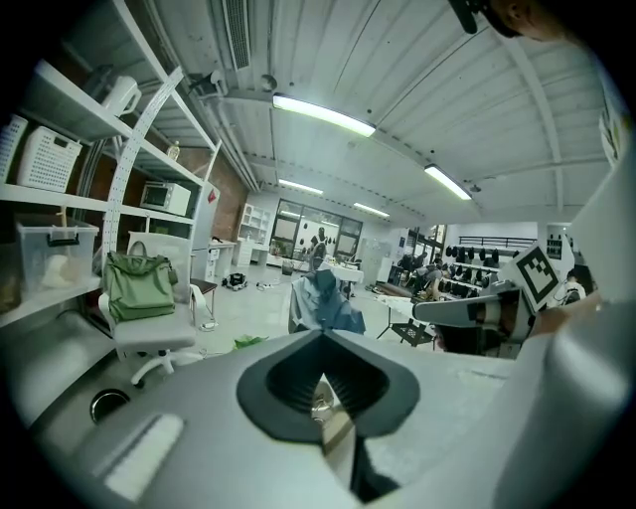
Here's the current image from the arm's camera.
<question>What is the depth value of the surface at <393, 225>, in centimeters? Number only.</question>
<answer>481.8</answer>
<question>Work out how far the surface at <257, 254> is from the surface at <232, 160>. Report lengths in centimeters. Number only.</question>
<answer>279.2</answer>
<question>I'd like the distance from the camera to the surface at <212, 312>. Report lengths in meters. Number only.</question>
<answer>1.350</answer>
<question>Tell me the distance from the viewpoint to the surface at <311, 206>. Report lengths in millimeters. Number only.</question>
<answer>4481</answer>
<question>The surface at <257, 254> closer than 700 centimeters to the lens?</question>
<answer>Yes</answer>
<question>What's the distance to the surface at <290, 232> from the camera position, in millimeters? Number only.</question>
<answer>4498</answer>
